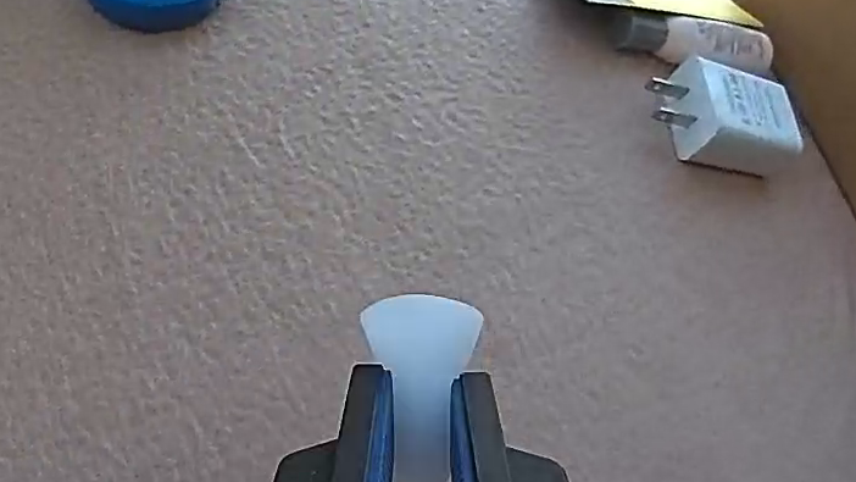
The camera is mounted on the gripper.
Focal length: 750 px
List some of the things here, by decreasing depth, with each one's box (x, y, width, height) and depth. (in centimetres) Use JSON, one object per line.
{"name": "small white tube", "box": [654, 16, 119, 60], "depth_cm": 27.9}
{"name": "white power adapter", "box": [647, 56, 157, 120], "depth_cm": 24.3}

